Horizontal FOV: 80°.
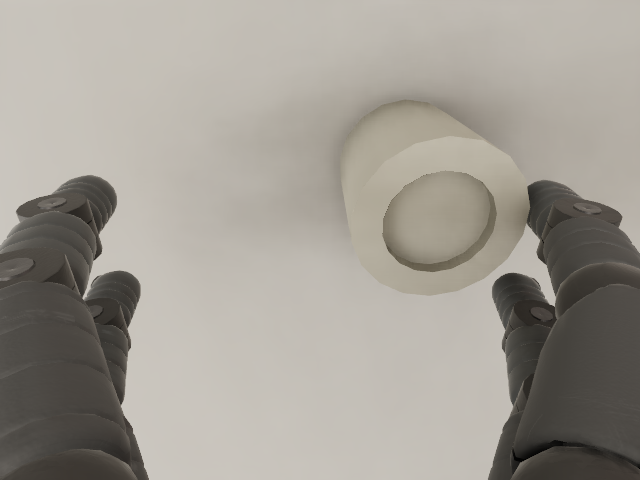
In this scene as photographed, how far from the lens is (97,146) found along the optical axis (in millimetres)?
167

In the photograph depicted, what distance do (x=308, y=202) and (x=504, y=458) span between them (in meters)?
0.126

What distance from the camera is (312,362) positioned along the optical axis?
0.234m

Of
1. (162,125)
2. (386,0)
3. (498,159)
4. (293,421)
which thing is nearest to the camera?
(498,159)

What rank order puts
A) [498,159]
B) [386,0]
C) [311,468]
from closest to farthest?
[498,159] → [386,0] → [311,468]

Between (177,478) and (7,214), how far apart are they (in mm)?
228

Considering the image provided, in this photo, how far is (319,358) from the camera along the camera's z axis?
0.232 metres

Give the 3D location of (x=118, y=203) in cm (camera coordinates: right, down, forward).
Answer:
(-9.5, -1.7, 18.0)

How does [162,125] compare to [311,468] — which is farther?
[311,468]

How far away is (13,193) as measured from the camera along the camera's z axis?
0.177m

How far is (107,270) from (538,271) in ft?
0.744

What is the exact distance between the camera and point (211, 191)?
0.178 meters

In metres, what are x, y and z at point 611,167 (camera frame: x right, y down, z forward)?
(0.133, -0.033, 0.175)

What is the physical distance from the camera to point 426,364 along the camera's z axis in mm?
236

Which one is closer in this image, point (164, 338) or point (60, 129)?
point (60, 129)

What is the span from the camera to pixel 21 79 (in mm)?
153

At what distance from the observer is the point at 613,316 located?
62mm

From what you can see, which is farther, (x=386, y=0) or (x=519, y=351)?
(x=386, y=0)

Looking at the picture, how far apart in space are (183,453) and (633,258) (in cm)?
29.8

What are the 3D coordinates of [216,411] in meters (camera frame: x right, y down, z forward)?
(-0.069, 0.115, 0.255)

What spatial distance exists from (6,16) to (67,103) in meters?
0.034

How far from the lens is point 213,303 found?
0.210m

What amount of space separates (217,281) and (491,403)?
19.7 cm
